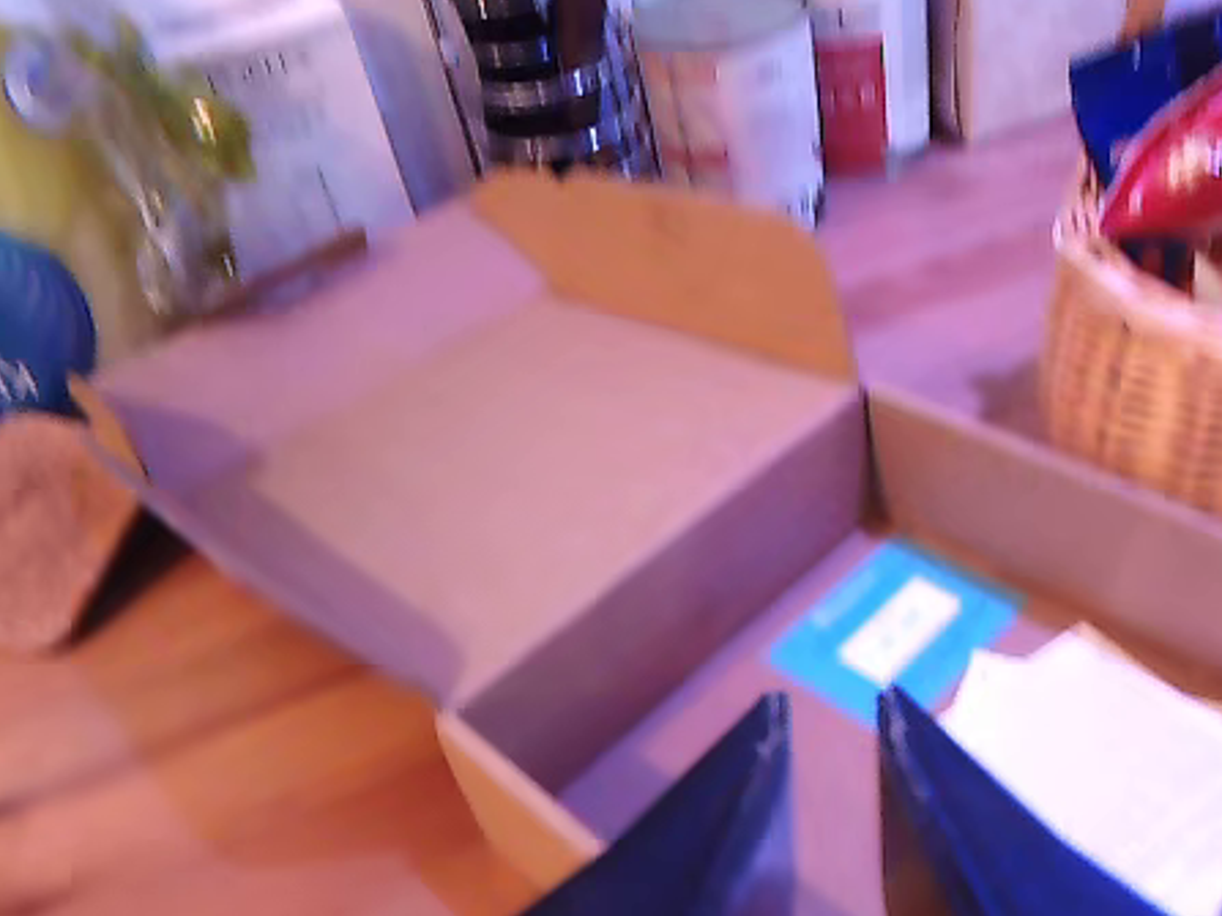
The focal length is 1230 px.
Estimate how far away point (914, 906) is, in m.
0.105
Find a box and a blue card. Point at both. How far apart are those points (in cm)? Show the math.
Box: at (561, 447), depth: about 44.4 cm
Blue card: at (908, 622), depth: about 44.9 cm
Difference in the image plane: about 14.1 cm
Depth difference = 44.9 - 44.4 = 0.5 cm
Straight-line distance = sqrt(difference in the image plane^2 + depth difference^2) = sqrt(14.1^2 + 0.5^2) = 14.1 cm
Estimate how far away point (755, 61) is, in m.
0.601
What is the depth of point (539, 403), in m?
0.457
